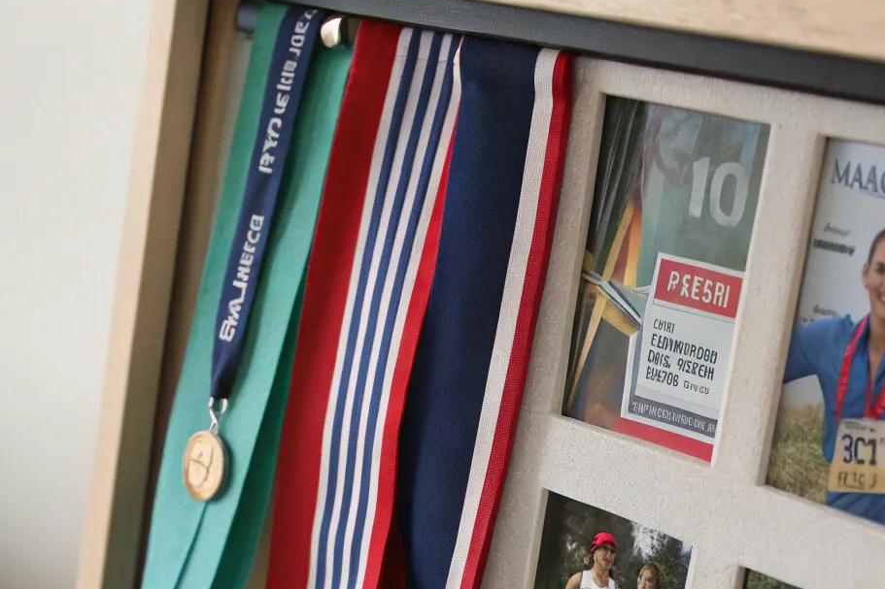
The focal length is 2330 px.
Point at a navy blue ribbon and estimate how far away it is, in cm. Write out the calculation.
Position in the image: (261, 191)
Endpoints: (214, 400), (303, 7)
Apparent span = √((303 − 214)² + (400 − 7)²) = 403 px
Real span ≈ 14.0 cm
Distance = focal length × real span / apparent span = 2330 × 14.0 / 403 = 80.9 cm
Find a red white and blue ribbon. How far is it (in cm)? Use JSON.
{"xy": [362, 416], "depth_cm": 78.5}
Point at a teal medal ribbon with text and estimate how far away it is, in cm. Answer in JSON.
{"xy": [258, 380], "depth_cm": 81.8}
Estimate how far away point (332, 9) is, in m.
0.788
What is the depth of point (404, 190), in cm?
77.3
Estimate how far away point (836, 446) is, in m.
0.684
